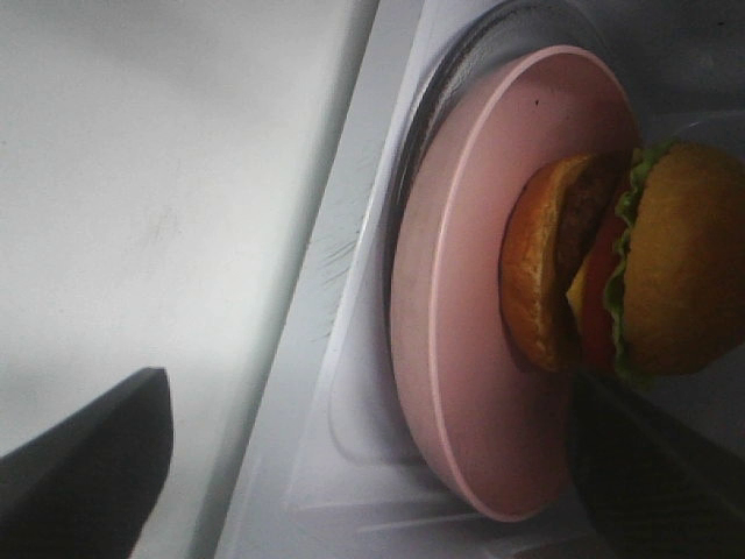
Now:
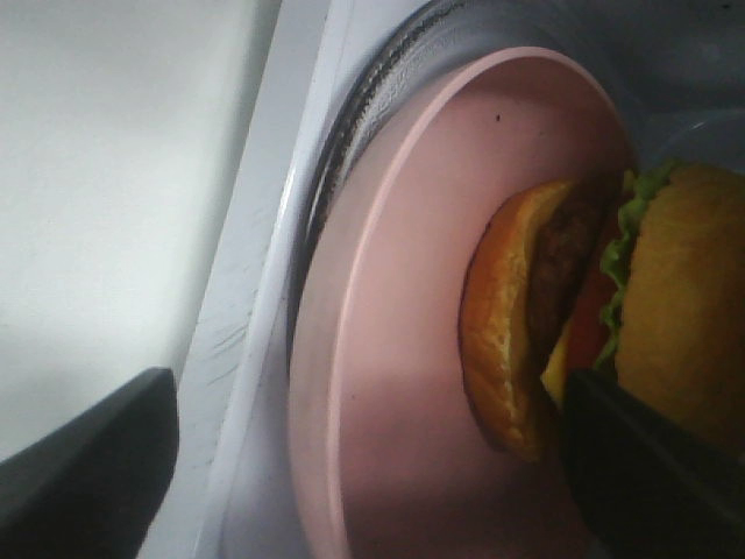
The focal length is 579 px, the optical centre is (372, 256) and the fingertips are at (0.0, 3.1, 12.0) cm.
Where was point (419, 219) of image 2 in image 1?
[475, 176]
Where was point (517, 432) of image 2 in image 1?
[541, 345]
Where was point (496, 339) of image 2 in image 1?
[531, 269]
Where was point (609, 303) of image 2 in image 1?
[621, 236]
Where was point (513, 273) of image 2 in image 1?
[547, 219]
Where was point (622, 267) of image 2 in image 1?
[631, 210]
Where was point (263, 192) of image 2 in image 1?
[366, 147]
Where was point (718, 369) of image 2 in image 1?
[700, 282]
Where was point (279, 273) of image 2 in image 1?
[378, 208]
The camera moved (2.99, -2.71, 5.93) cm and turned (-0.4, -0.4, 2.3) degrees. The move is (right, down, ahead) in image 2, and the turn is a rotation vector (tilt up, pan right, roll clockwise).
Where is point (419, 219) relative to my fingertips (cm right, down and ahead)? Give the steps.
In image 1: (475, 176)
Lens distortion: small
Without the rotation = (475, 176) rotated by (0.4, 0.4, -2.3) degrees = (476, 168)
Disparity in x = 476 − 419 = 57 px
Pixels from centre = 476 − 372 = 104 px
Depth = (focal length × move right − pixels from centre × move ahead) / disparity = (579 × 2.99 − 104 × 5.93) / 57 = (1731.21 − 616.72) / 57 = 1114.49 / 57 = 19.6 cm
Right of the camera = (x − centre x) × depth / focal length = (419 − 372) × 19.6 / 579 = 1.6 cm
Down from the camera = (y − centre y) × depth / focal length = (219 − 256) × 19.6 / 579 = -1.3 cm
Offset = (right, down, depth) − fingertips = (1.6, -1.3, 19.6) − (0.0, 3.1, 12.0) = (1.6, -4.4, 7.6) cm
Is that point where the fingertips would close? no
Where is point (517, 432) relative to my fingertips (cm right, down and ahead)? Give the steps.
In image 1: (541, 345)
Lens distortion: small
Without the rotation = (541, 345) rotated by (0.4, 0.4, -2.3) degrees = (549, 334)
Disparity in y = 334 − 432 = -98 px
Pixels from centre = 334 − 256 = 78 px
Depth = (focal length × move down − pixels from centre × move ahead) / disparity = (579 × (-2.71) − 78 × 5.93) / (-98) = (-1569.09 − 462.54) / (-98) = -2031.63 / (-98) = 20.7 cm
Right of the camera = (x − centre x) × depth / focal length = (517 − 372) × 20.7 / 579 = 5.2 cm
Down from the camera = (y − centre y) × depth / focal length = (432 − 256) × 20.7 / 579 = 6.3 cm
Offset = (right, down, depth) − fingertips = (5.2, 6.3, 20.7) − (0.0, 3.1, 12.0) = (5.2, 3.2, 8.7) cm
Is that point where the fingertips would close? no
